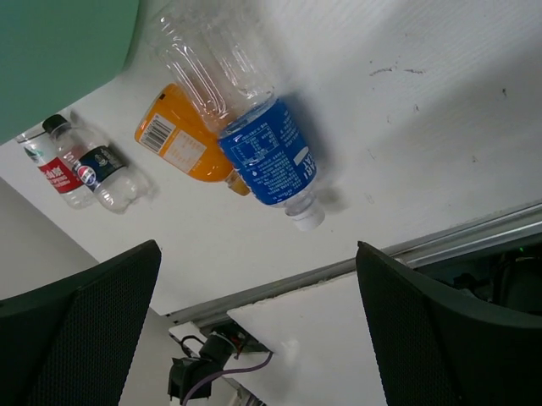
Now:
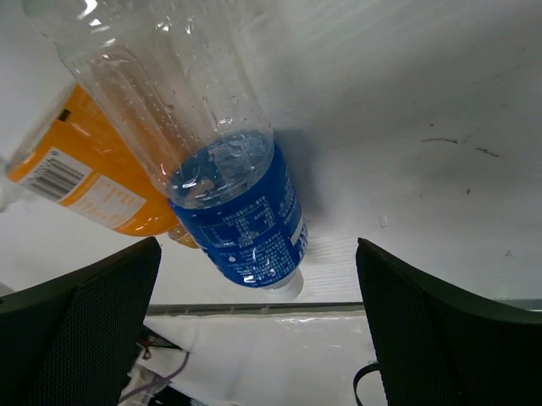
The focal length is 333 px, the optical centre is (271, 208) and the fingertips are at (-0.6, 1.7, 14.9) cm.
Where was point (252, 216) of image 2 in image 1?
[260, 136]
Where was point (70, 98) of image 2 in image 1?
[166, 89]
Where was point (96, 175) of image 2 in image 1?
[178, 130]
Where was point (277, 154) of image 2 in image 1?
[278, 103]
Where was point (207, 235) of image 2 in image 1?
[236, 154]
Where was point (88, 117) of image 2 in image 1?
[175, 97]
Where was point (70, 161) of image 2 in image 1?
[164, 121]
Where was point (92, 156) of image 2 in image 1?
[176, 118]
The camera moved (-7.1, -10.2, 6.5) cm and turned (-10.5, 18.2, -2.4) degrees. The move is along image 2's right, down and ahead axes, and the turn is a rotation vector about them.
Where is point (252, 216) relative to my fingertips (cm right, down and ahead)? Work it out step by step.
Match in image 1: (260, 136)
Lens distortion: small
Corrected for the turn = (260, 136) rotated by (10.5, -18.2, 2.4) degrees = (150, 58)
Parallax in y = 58 - 216 = -158 px
Pixels from centre = 58 - 208 = -150 px
Depth = (focal length * move down - pixels from centre * move ahead) / parallax = (333 * (-10.2) - (-150) * 6.5) / (-158) = (-3396.6 - (-975)) / (-158) = -2421.6 / (-158) = 15.3 cm
Right of the camera = (x - centre x) * depth / focal length = (252 - 271) * 15.3 / 333 = -0.9 cm
Down from the camera = (y - centre y) * depth / focal length = (216 - 208) * 15.3 / 333 = 0.4 cm
From the fingertips = (right, down, depth) - fingertips = (-0.9, 0.4, 15.3) - (-0.6, 1.7, 14.9) = (-0.3, -1.3, 0.4) cm
Between the fingers? maybe
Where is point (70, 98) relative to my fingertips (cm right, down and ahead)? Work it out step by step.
Match in image 1: (166, 89)
Lens distortion: small
Corrected for the turn = (166, 89) rotated by (10.5, -18.2, 2.4) degrees = (21, -25)
Parallax in y = -25 - 98 = -123 px
Pixels from centre = -25 - 208 = -233 px
Depth = (focal length * move down - pixels from centre * move ahead) / parallax = (333 * (-10.2) - (-233) * 6.5) / (-123) = (-3396.6 - (-1514.5)) / (-123) = -1882.1 / (-123) = 15.3 cm
Right of the camera = (x - centre x) * depth / focal length = (70 - 271) * 15.3 / 333 = -9.2 cm
Down from the camera = (y - centre y) * depth / focal length = (98 - 208) * 15.3 / 333 = -5.1 cm
From the fingertips = (right, down, depth) - fingertips = (-9.2, -5.1, 15.3) - (-0.6, 1.7, 14.9) = (-8.6, -6.8, 0.4) cm
Between the fingers? no
